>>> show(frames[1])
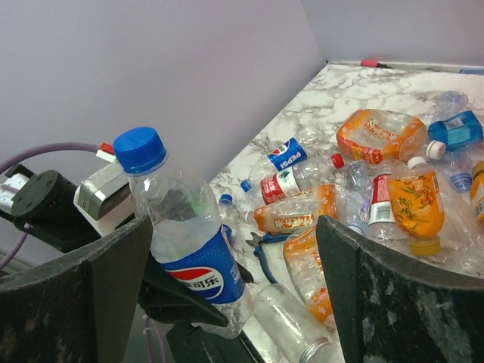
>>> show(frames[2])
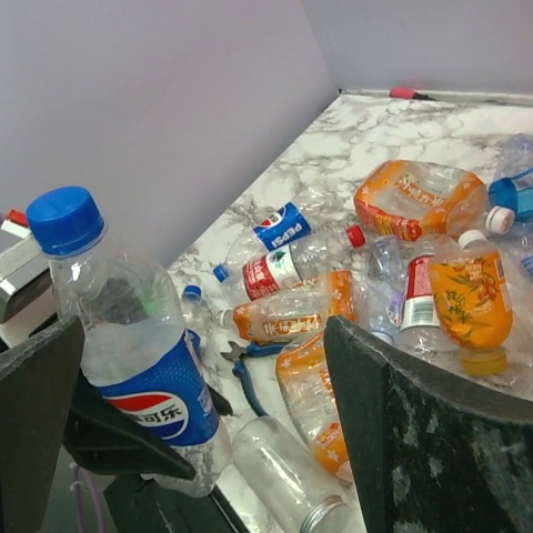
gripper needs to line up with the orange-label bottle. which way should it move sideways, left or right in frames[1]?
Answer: right
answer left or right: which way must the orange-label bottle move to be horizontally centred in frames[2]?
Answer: left
